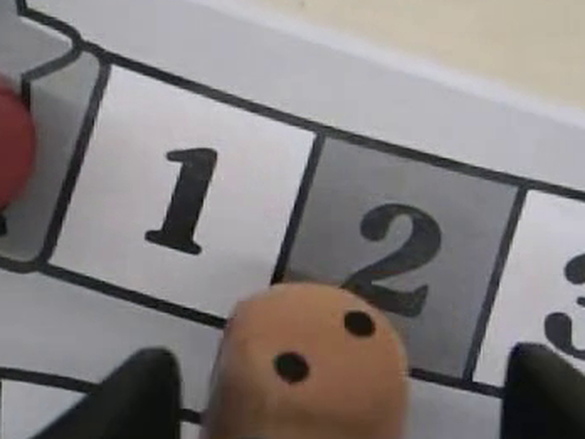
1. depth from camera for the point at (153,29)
175 millimeters
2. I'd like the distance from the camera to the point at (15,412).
174 millimeters
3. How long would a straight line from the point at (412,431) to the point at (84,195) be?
86 millimeters
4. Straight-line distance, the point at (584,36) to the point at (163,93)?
92 millimeters
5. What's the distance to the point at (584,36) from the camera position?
180 millimeters
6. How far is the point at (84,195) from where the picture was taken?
175 millimeters
